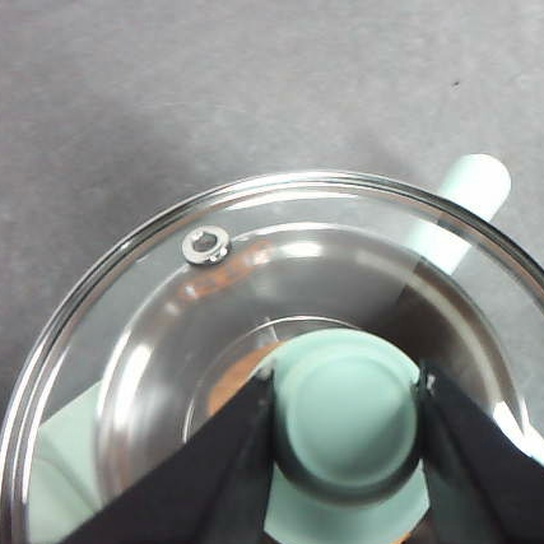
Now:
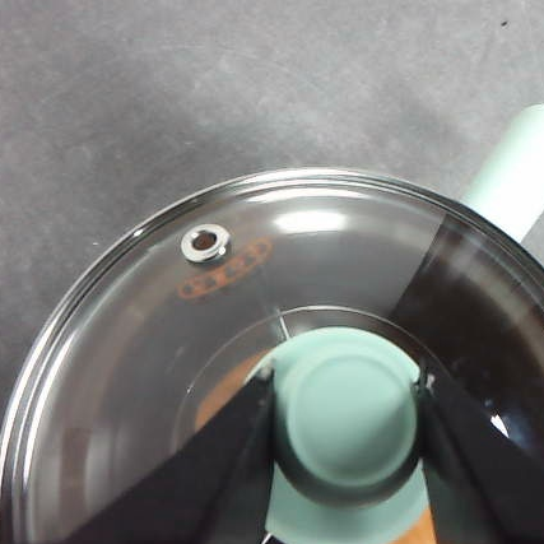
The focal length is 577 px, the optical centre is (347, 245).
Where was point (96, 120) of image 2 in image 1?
[107, 166]
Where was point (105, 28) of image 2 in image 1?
[114, 87]
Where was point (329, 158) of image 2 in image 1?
hidden
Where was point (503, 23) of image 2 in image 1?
[456, 83]
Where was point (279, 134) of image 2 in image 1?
hidden
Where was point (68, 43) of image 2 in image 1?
[82, 100]
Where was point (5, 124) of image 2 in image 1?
[28, 169]
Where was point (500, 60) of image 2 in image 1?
[453, 114]
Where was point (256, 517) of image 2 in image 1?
on the gripper
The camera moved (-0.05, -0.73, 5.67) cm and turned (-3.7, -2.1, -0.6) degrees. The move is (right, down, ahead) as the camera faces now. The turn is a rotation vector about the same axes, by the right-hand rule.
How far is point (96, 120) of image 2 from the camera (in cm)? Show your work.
Match in image 1: (107, 166)
Lens distortion: small
Without the rotation = (107, 166) rotated by (3.7, 2.1, 0.6) degrees = (130, 127)
Shift in x = 130 - 96 = 34 px
Pixels from centre = 130 - 347 = -217 px
Depth = (focal length * move right - pixels from centre * move ahead) / shift = (577 * (-0.05) - (-217) * 5.67) / 34 = (-28.85 - (-1230.39)) / 34 = 1201.54 / 34 = 35.3 cm
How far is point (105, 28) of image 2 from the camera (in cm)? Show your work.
Match in image 1: (114, 87)
Lens distortion: small
Without the rotation = (114, 87) rotated by (3.7, 2.1, 0.6) degrees = (136, 46)
Shift in x = 136 - 105 = 31 px
Pixels from centre = 136 - 347 = -211 px
Depth = (focal length * move right - pixels from centre * move ahead) / shift = (577 * (-0.05) - (-211) * 5.67) / 31 = (-28.85 - (-1196.37)) / 31 = 1167.52 / 31 = 37.7 cm
